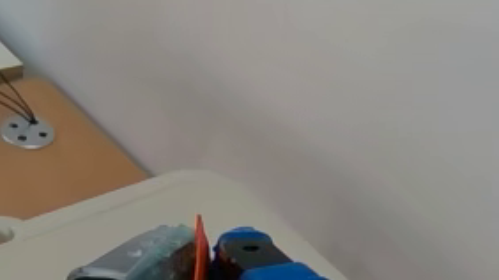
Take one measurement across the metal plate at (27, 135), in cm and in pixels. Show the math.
True span ≈ 7.1 cm
Edges: (0, 132), (53, 132)
Apparent span = 53 − 0 = 53 px
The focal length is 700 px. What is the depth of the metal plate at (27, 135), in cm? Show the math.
Depth = focal length × true span / apparent span = 700 × 7.1 / 53 = 93.8 cm
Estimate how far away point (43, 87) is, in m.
1.06
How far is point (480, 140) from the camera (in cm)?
63.8
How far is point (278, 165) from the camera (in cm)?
81.8
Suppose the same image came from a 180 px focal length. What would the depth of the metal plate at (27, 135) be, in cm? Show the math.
Depth = focal length × true span / apparent span = 180 × 7.1 / 53 = 24.1 cm
